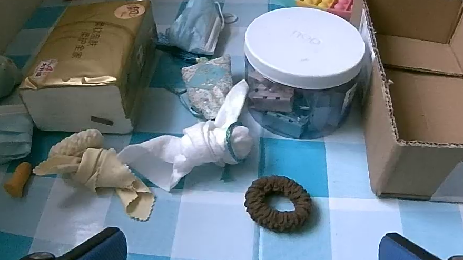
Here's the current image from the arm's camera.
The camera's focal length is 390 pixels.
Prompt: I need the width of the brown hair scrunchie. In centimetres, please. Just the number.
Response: 4.6

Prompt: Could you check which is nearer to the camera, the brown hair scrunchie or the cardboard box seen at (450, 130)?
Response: brown hair scrunchie

